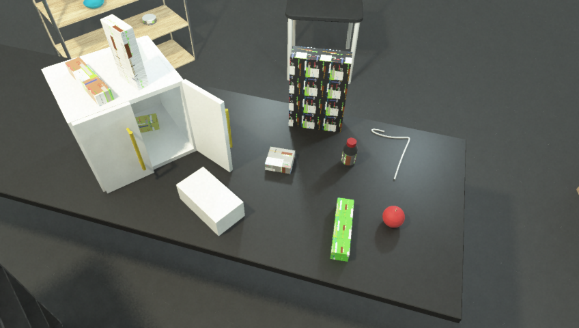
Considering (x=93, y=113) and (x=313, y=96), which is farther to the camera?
(x=313, y=96)

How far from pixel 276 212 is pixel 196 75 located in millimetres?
1733

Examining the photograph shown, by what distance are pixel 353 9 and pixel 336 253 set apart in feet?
5.657

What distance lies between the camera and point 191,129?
1.355 metres

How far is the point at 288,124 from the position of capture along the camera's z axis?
4.996 ft

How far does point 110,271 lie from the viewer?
1855 millimetres

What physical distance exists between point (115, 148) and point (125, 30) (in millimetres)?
341

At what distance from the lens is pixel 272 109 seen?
157.1cm

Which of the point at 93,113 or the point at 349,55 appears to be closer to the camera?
the point at 93,113

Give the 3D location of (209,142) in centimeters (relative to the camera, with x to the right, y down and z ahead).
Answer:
(-24.8, -6.7, 133.1)

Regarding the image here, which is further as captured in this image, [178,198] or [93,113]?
[178,198]

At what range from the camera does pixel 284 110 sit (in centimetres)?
156.9

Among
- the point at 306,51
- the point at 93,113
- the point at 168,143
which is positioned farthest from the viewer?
the point at 168,143

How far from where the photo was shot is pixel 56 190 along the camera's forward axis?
51.77 inches

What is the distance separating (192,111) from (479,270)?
1433 mm

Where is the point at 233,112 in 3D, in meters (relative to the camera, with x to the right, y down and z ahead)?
(-0.206, -0.188, 1.558)

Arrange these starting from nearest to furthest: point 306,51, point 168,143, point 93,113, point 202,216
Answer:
point 93,113 → point 202,216 → point 306,51 → point 168,143

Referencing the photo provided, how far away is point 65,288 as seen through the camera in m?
1.801

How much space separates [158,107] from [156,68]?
1.055 ft

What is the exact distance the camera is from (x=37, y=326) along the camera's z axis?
4.757ft

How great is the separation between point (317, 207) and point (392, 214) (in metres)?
0.223

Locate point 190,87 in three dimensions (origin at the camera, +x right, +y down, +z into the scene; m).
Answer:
(-0.277, -0.214, 1.199)

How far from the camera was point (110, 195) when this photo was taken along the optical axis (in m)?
1.306
